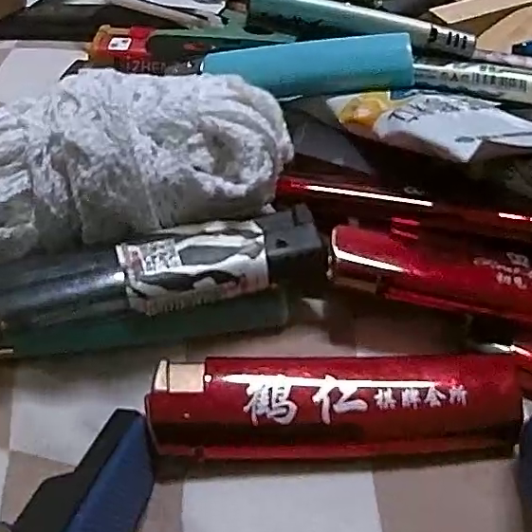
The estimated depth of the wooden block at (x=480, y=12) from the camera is 23.1 cm.
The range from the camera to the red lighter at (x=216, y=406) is 10.8 cm.
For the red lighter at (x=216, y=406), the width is 2.1 cm.
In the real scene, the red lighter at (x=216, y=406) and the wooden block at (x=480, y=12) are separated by 20.4 cm, point to point.
